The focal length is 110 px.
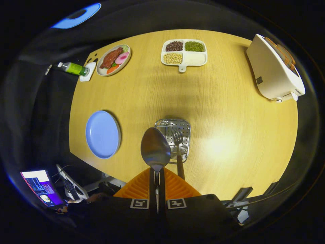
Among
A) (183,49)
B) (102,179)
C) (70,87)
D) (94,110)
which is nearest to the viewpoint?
(183,49)

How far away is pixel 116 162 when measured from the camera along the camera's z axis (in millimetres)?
381

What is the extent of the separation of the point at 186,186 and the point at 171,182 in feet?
0.06

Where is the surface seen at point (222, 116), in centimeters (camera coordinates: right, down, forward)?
(16.2, -2.0, 27.0)

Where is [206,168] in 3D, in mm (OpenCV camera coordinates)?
(127, 149, 274)

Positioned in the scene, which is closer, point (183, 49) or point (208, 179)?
point (208, 179)

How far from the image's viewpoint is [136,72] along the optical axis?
1.231ft

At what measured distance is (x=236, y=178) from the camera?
237 mm

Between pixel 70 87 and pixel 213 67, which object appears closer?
pixel 213 67

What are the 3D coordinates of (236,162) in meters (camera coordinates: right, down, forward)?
(0.214, 0.129, 0.244)

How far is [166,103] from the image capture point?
327 mm

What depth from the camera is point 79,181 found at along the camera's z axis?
80.5cm

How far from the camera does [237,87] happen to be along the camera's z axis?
0.26m

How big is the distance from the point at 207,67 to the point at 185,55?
0.09 metres

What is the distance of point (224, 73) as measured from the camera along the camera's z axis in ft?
0.88

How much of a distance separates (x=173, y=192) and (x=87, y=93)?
2.041 ft

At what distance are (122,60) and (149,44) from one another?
5.80 inches

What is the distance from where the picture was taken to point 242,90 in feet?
0.82

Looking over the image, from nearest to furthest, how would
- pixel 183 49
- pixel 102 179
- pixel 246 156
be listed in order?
pixel 246 156 → pixel 183 49 → pixel 102 179

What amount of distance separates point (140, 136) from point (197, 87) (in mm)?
249

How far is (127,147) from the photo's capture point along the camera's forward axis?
1.201 ft

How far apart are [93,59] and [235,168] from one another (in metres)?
0.94

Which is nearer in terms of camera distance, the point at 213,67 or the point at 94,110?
the point at 213,67
